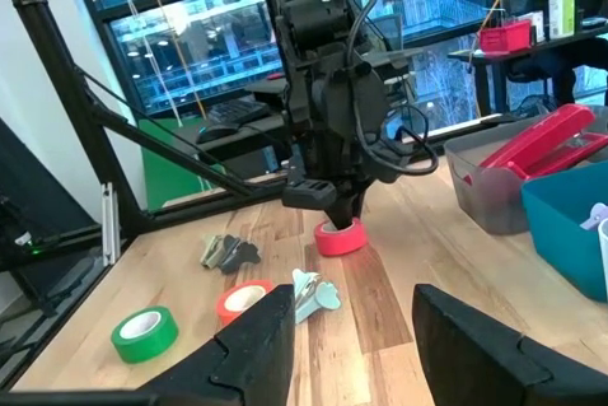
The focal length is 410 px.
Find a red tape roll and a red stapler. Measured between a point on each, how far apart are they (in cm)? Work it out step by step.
Red tape roll: at (336, 242), depth ≈ 49.8 cm
Red stapler: at (551, 147), depth ≈ 47.5 cm
Gap across the image ≈ 27.4 cm
Depth gap = 49.8 − 47.5 = 2.3 cm
Distance = √(gap across the image² + depth gap²) = √(27.4² + 2.3²) = 27.5 cm
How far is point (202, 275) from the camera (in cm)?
55.1
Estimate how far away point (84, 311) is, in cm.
54.1
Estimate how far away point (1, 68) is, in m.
3.015
